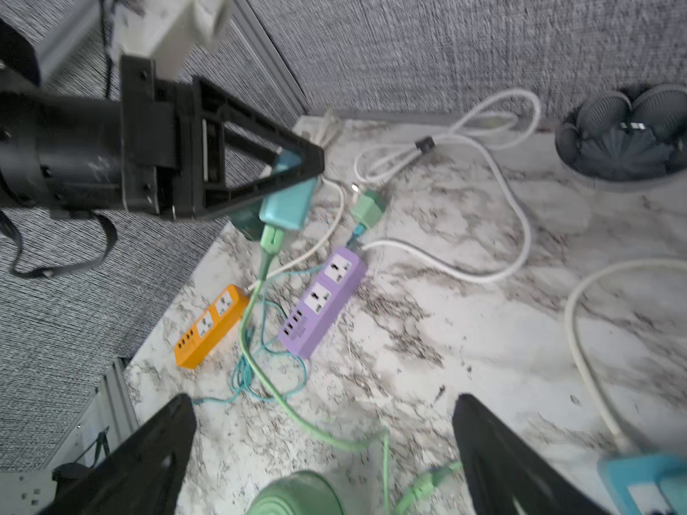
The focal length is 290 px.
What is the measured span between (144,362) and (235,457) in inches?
13.31

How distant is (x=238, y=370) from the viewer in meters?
0.463

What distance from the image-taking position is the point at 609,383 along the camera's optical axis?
273 mm

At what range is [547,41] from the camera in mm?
353

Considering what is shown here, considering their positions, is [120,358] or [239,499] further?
[120,358]

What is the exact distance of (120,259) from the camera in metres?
0.593

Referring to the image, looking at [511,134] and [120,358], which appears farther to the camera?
[120,358]

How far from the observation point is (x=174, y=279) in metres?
0.693

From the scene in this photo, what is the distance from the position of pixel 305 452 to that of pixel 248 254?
0.357 m

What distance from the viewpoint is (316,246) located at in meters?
0.499

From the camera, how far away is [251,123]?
5.83 inches

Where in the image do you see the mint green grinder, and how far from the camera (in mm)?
(295, 492), 250 mm

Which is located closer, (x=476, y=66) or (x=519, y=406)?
(x=519, y=406)

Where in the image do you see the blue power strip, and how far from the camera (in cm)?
(632, 477), 22.4 cm

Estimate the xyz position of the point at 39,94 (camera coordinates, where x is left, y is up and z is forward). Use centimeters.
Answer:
(14.2, 7.1, 12.3)

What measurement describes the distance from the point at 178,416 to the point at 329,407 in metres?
0.319

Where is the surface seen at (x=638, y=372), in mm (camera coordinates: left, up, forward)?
(-252, -91, 268)

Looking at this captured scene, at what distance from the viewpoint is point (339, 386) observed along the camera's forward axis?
380mm

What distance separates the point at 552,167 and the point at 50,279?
85.0 cm
